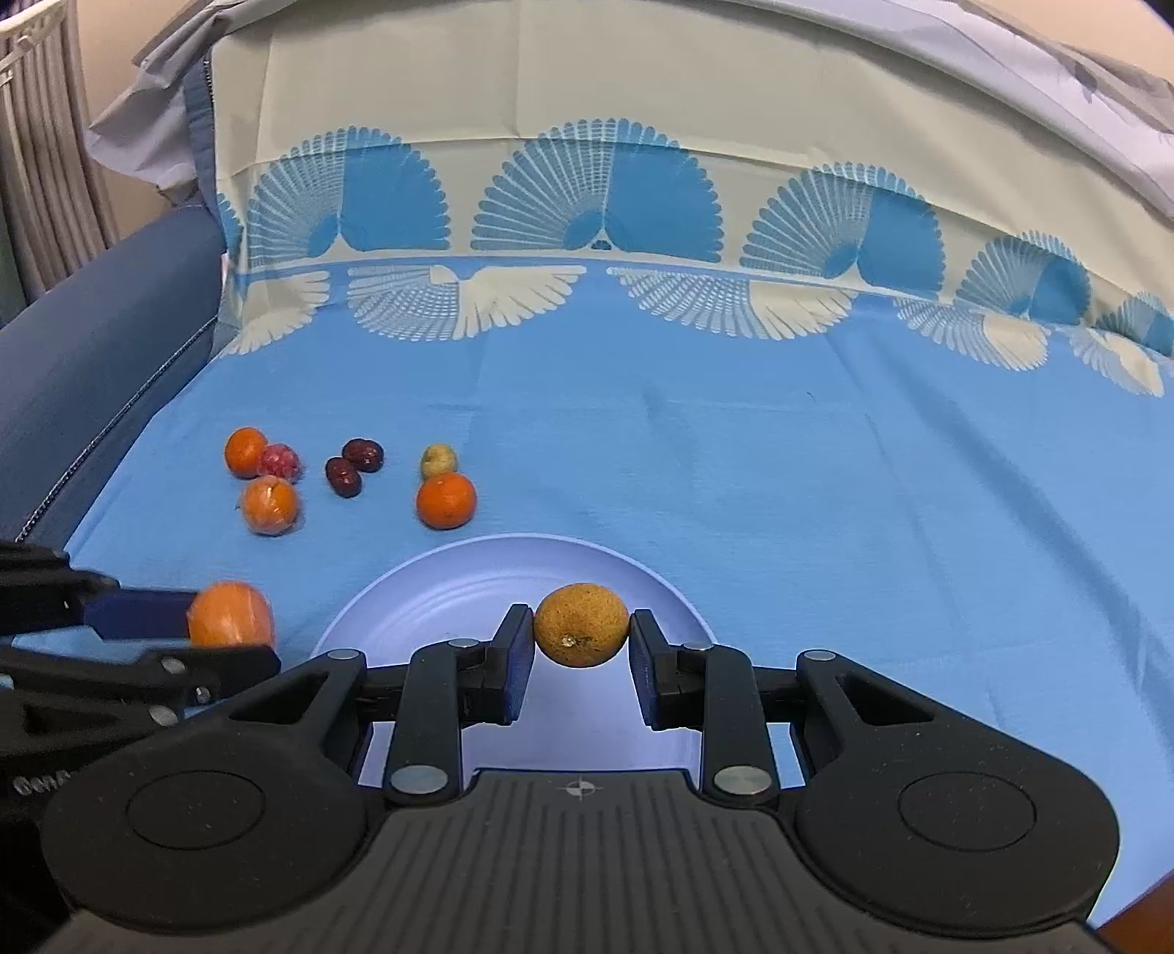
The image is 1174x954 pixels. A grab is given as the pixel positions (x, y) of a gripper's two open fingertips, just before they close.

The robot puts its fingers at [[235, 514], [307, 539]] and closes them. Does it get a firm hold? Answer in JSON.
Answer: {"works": true}

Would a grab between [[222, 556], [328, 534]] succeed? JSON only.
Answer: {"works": false, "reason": "misses"}

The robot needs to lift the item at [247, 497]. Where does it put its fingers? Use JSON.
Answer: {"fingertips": [[227, 531], [329, 502]]}

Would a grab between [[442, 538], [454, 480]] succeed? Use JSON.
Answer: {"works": true}

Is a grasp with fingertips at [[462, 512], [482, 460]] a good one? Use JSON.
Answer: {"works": false, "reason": "finger_hits_object"}

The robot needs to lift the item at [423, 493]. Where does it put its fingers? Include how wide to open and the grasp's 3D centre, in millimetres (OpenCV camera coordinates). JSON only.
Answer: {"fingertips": [[397, 542], [499, 477]], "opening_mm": 78, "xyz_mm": [-82, 10, 335]}

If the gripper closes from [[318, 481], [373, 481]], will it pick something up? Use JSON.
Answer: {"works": true}

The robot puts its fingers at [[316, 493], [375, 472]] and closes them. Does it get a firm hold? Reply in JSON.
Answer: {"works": true}

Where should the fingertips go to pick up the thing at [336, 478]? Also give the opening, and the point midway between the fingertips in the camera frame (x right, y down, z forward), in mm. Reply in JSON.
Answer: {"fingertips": [[326, 457], [366, 509]], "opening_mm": 75, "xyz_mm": [-166, -7, 360]}

